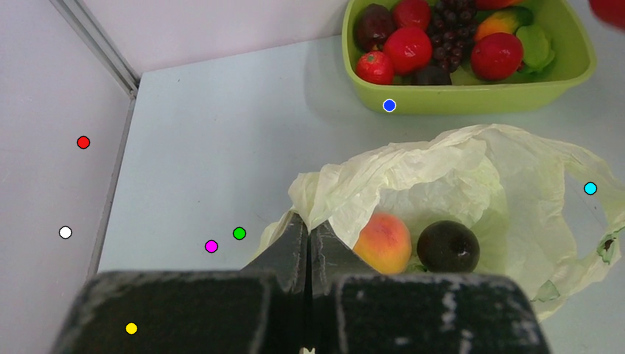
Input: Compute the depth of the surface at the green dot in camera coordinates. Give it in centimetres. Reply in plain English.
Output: The estimated depth of the surface at the green dot from the camera is 44.9 cm.
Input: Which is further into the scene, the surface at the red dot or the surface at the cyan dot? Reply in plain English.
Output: Between the surface at the red dot and the surface at the cyan dot, the greater distance from the camera belongs to the surface at the red dot.
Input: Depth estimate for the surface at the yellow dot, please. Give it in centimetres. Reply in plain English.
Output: The distance from the camera to the surface at the yellow dot is 3.1 cm.
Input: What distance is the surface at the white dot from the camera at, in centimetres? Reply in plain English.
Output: The surface at the white dot has a depth from the camera of 45.9 cm.
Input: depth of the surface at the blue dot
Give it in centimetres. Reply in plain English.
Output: Along the camera's viewing axis, the surface at the blue dot is 49.6 cm out.
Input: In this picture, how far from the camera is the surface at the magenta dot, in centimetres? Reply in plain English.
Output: The distance from the camera to the surface at the magenta dot is 44.3 cm.
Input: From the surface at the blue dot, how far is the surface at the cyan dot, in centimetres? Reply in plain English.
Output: Measured point to point, the surface at the blue dot and the surface at the cyan dot are 27.0 cm apart.
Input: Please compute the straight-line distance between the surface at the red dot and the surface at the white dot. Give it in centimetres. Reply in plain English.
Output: The distance from the surface at the red dot to the surface at the white dot is 15.6 cm.
